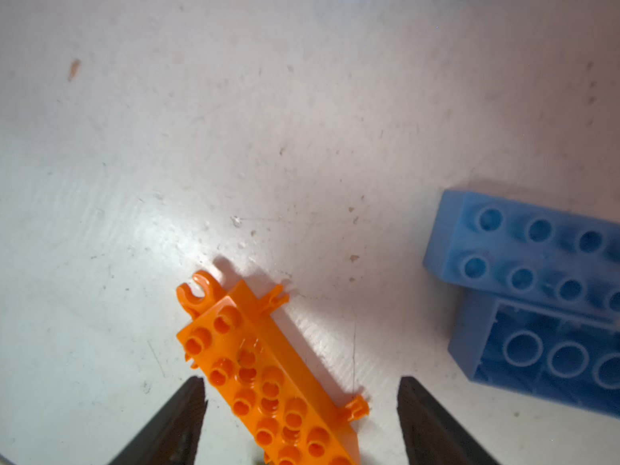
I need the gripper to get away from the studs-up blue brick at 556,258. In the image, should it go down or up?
Down
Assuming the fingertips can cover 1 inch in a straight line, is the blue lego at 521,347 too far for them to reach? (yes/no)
Yes
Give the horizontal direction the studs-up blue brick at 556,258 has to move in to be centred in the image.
Left
